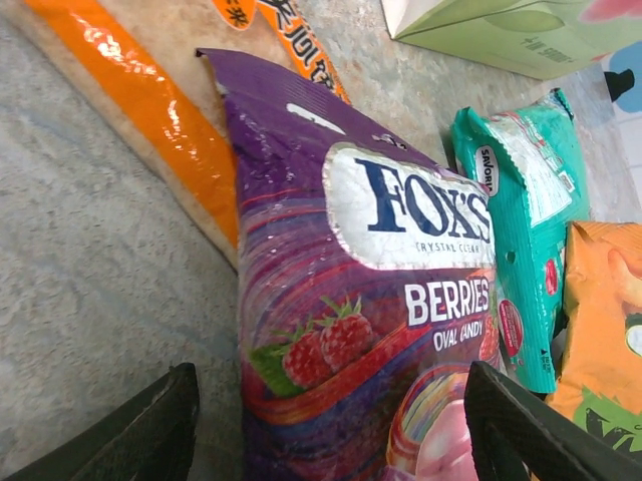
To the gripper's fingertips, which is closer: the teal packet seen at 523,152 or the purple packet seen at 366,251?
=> The purple packet.
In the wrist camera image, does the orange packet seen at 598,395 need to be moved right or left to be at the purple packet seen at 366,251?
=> Left.
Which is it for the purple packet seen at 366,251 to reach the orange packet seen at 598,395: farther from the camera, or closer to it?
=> Farther.
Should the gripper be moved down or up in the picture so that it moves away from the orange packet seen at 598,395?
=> Up.
